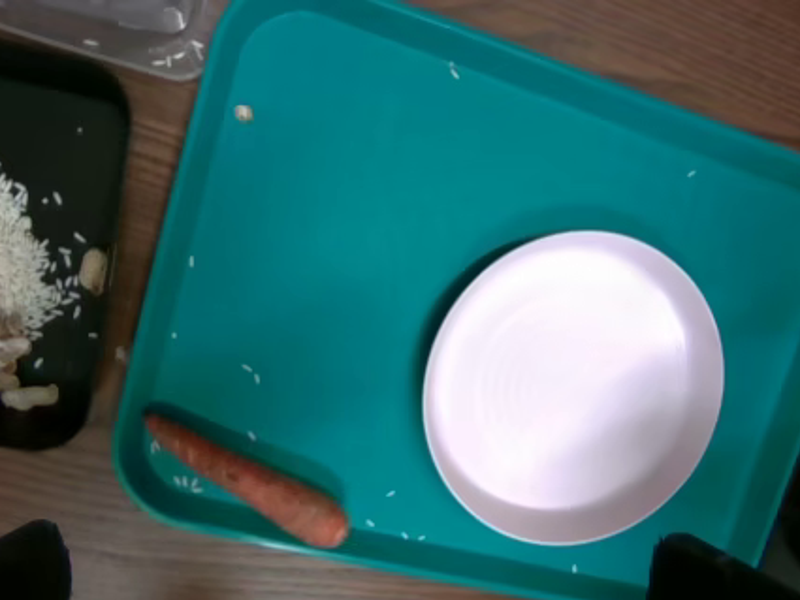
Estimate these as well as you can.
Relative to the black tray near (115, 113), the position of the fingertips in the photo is lower.
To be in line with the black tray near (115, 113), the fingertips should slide 0.125 m left.
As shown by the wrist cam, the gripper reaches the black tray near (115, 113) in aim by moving up.
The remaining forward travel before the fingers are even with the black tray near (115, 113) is 0.259 m.
